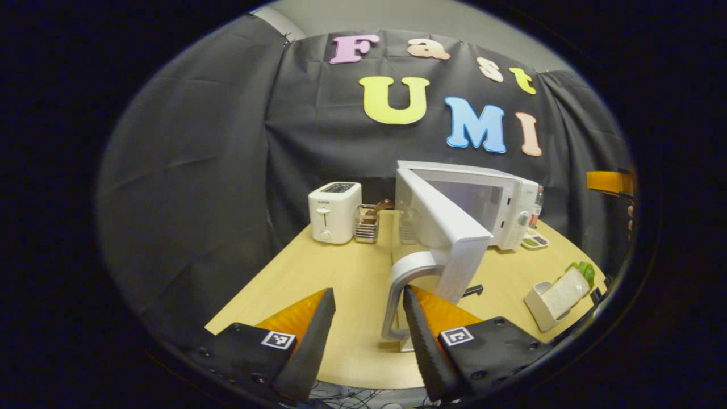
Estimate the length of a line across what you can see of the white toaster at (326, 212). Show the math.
Physical size ~ 14.2 cm
Edge pixels: (309, 212), (354, 212)
Size in pixels = 354 - 309 = 45 px
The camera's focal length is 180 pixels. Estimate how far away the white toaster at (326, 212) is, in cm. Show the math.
Depth = focal length * physical size / size in pixels = 180 * 14.2 / 45 = 56.8 cm
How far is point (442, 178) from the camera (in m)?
0.421
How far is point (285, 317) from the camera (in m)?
0.087
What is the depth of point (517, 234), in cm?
43.4
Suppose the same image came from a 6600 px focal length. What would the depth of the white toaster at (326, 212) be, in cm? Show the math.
Depth = focal length * physical size / size in pixels = 6600 * 14.2 / 45 = 2082.7 cm
